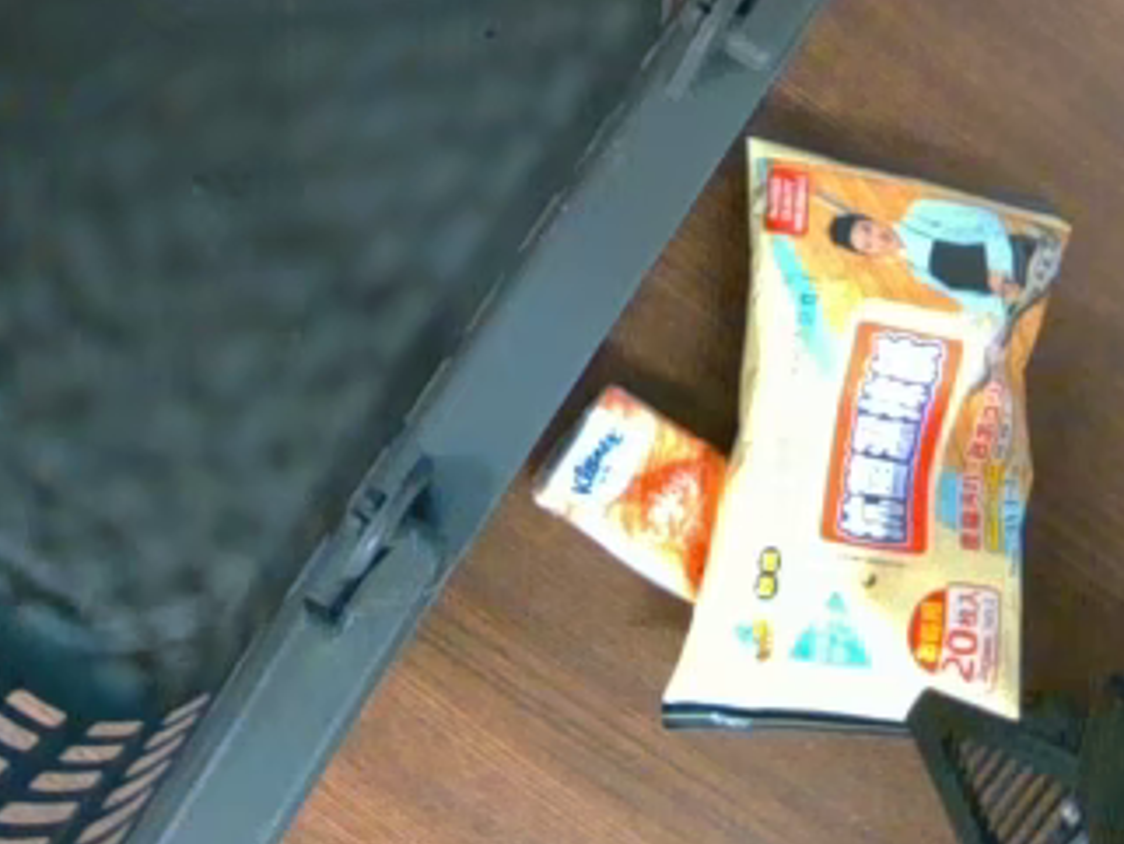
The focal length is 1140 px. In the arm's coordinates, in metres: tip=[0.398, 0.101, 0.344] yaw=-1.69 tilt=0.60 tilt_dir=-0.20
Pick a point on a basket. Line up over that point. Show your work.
Basket: pixel (89, 89)
Spot straight below the gripper: (476, 558)
Gap right in the picture ≈ -0.151 m
Gap up in the picture ≈ 0.176 m
Picture right, in the arm's axes = (cos(yaw), sin(yaw)) = (cos(-1.69), sin(-1.69)) = (-0.119, -0.993)
Picture up, in the arm's axes = (-sin(yaw), cos(yaw)) = (0.993, -0.119)
Move = gap right * picture right + gap up * picture up = -0.151 * (-0.119, -0.993) + 0.176 * (0.993, -0.119) = (0.193, 0.129) m
Target = tip + move = (0.398, 0.101) + (0.193, 0.129) = (0.591, 0.230) m
Distance to move = sqrt(0.193^2 + 0.129^2) = 0.232 m
Lined up before moving (within 0.02 m)? 0.232 >= 0.02, so no
